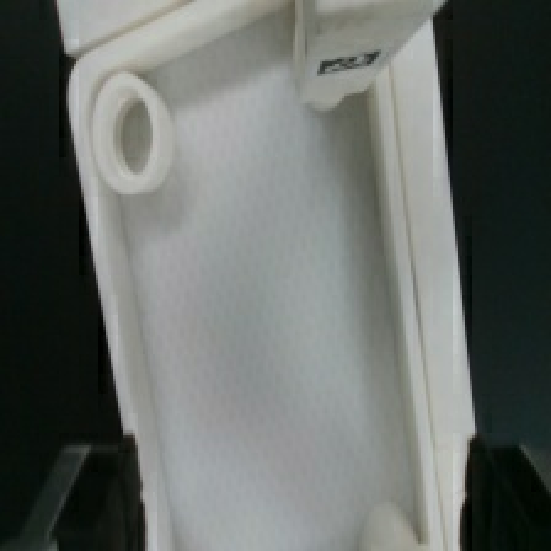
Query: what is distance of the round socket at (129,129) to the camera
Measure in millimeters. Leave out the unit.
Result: 214
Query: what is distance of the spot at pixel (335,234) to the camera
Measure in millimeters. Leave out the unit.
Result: 217
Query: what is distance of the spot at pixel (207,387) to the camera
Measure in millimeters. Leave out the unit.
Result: 224
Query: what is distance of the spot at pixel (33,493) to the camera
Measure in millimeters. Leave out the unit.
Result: 232
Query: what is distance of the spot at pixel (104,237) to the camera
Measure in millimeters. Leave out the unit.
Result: 196
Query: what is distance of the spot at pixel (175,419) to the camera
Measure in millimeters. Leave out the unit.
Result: 226
